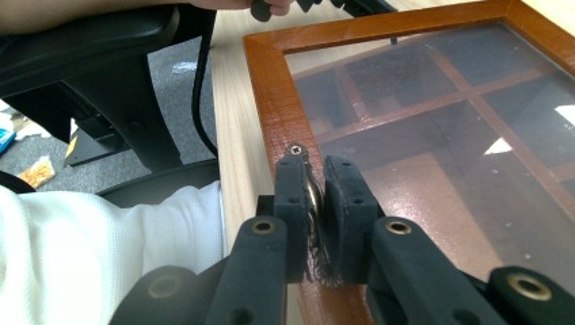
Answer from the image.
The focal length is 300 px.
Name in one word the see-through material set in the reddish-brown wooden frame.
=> glass
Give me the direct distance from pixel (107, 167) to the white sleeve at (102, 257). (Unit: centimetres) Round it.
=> approximately 113 centimeters
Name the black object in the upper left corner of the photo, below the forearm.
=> chair armrest
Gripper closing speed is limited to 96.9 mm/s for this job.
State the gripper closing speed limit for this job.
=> 96.9 mm/s
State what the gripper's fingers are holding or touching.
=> a small metal latch
